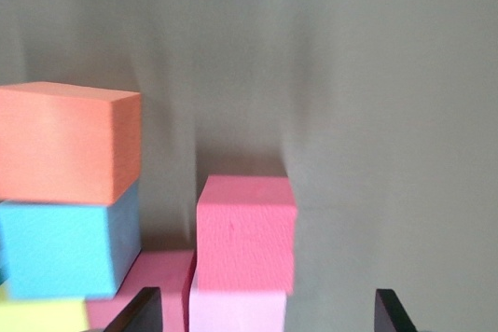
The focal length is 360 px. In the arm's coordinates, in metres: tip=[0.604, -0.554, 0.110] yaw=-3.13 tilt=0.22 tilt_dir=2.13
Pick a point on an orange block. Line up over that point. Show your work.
Orange block: pixel (65, 141)
Going straight down, the gripper lands at: (263, 255)
Error right in the picture: about -0.104 m
Error up in the picture: about 0.070 m
Picture right, in the arm's axes = (cos(yaw), sin(yaw)) = (cos(-3.13), sin(-3.13)) = (-1.000, -0.012)
Picture up, in the arm's axes = (-sin(yaw), cos(yaw)) = (0.012, -1.000)
Move = error right * picture right + error up * picture up = -0.104 * (-1.000, -0.012) + 0.070 * (0.012, -1.000) = (0.105, -0.069) m
Goal = tip + move = (0.604, -0.554) + (0.105, -0.069) = (0.709, -0.623) m
Length of the move = sqrt(0.105^2 + (-0.069)^2) = 0.126 m
Already lined up (within 0.02 m)? 0.126 >= 0.02, so no
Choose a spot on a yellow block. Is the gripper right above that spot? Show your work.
Yellow block: pixel (30, 327)
Going straight down, the gripper lands at: (263, 255)
Error right in the picture: about -0.143 m
Error up in the picture: about -0.042 m
Picture right, in the arm's axes = (cos(yaw), sin(yaw)) = (cos(-3.13), sin(-3.13)) = (-1.000, -0.012)
Picture up, in the arm's axes = (-sin(yaw), cos(yaw)) = (0.012, -1.000)
Move = error right * picture right + error up * picture up = -0.143 * (-1.000, -0.012) + (-0.042) * (0.012, -1.000) = (0.142, 0.044) m
Goal = tip + move = (0.604, -0.554) + (0.142, 0.044) = (0.746, -0.510) m
Length of the move = sqrt(0.142^2 + 0.044^2) = 0.149 m
Lined up (within 0.02 m)? 0.149 >= 0.02, so no
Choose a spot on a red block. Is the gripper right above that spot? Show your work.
Red block: pixel (245, 213)
Going straight down, the gripper lands at: (263, 255)
Error right in the picture: about -0.009 m
Error up in the picture: about 0.027 m
Picture right, in the arm's axes = (cos(yaw), sin(yaw)) = (cos(-3.13), sin(-3.13)) = (-1.000, -0.012)
Picture up, in the arm's axes = (-sin(yaw), cos(yaw)) = (0.012, -1.000)
Move = error right * picture right + error up * picture up = -0.009 * (-1.000, -0.012) + 0.027 * (0.012, -1.000) = (0.009, -0.027) m
Goal = tip + move = (0.604, -0.554) + (0.009, -0.027) = (0.613, -0.581) m
Length of the move = sqrt(0.009^2 + (-0.027)^2) = 0.028 m
Lined up (within 0.02 m)? 0.028 >= 0.02, so no
